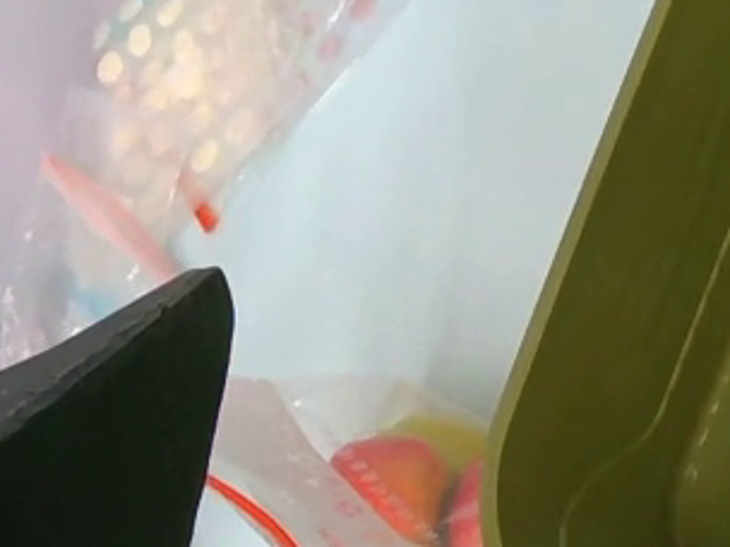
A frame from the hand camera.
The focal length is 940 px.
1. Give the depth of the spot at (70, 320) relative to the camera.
Maybe 34.6 in.
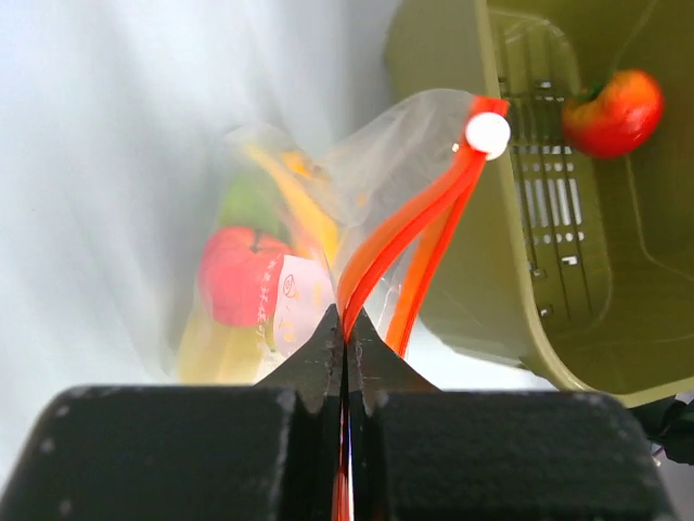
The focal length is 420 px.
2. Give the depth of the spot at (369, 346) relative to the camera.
Maybe 4.1 in.
